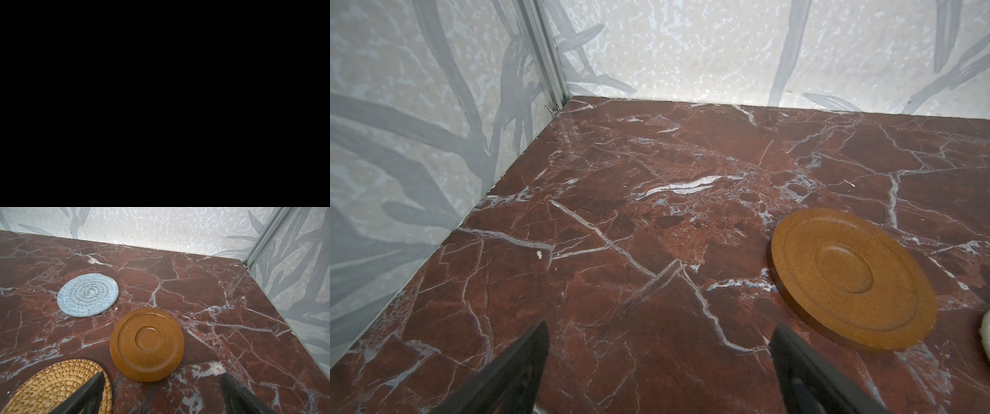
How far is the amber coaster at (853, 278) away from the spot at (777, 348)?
13.6 centimetres.
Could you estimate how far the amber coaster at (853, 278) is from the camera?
17.7 centimetres.
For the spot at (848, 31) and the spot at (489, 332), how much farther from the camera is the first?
15.4 centimetres.
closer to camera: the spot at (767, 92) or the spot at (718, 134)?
The spot at (718, 134).
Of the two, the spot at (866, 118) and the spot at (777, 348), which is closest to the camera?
The spot at (777, 348).
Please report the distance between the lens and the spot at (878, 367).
14.6 centimetres.
